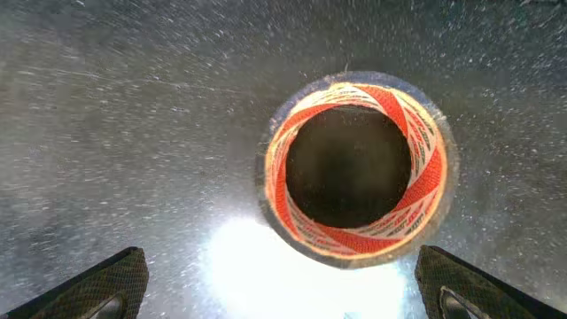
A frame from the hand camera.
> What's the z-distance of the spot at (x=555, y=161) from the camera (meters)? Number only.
0.16
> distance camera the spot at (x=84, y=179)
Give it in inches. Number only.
9
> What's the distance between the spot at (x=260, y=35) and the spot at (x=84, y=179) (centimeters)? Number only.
17
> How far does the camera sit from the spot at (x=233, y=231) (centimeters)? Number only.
19
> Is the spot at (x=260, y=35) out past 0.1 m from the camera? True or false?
True
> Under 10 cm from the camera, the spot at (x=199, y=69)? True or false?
False
